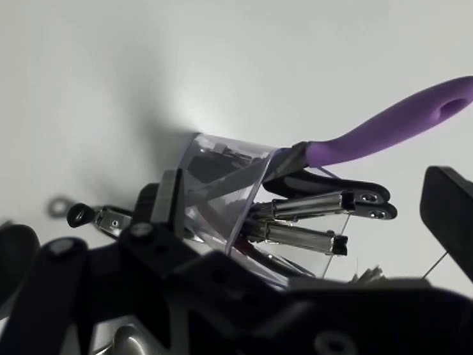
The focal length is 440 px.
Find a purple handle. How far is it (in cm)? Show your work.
Pixel: (439, 102)
Opposite edges: (387, 108), (403, 140)
Size in pixels = √((403 - 387)² + (140 - 108)²) = 36 px
Real size ≈ 2.4 cm
Depth = focal length · real size / size in pixels = 440 · 2.4 / 36 = 29.3 cm
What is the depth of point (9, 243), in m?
0.41
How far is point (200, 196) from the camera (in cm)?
45.5
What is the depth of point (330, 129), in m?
0.58
